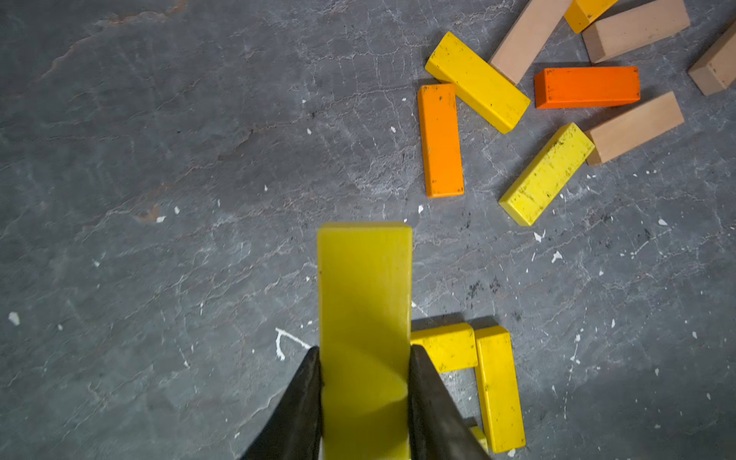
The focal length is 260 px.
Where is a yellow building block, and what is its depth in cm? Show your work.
Location: (364, 253)
Endpoints: (319, 341), (409, 341)
Apparent span = 409 - 319 = 90 px
True span ≈ 2.7 cm
Depth = focal length * true span / apparent span = 260 * 2.7 / 90 = 7.8 cm
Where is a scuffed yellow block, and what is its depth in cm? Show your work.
Location: (494, 371)
Endpoints: (478, 392), (517, 386)
Apparent span = sqrt((517 - 478)^2 + (392 - 386)^2) = 39 px
True span ≈ 3.2 cm
Depth = focal length * true span / apparent span = 260 * 3.2 / 39 = 21.3 cm
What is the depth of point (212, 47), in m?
0.213
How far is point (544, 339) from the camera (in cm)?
23.1
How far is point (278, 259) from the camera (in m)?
0.215
